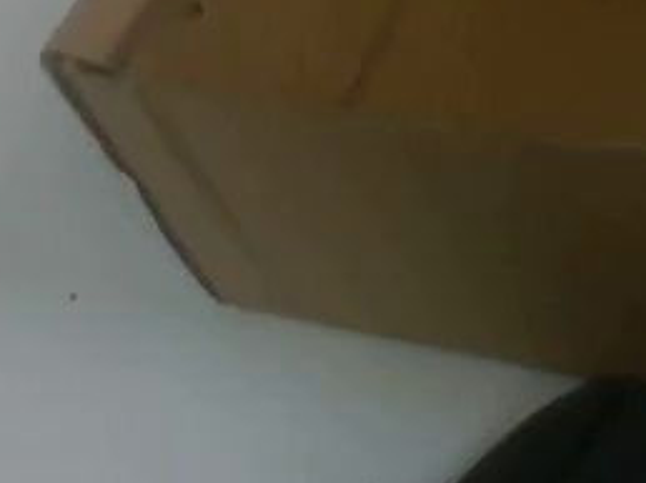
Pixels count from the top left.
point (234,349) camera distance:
53.5 centimeters
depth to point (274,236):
47.7 centimeters
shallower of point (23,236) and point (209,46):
Point (209,46)
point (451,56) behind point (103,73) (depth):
13.7 centimeters
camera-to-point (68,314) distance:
57.4 centimeters
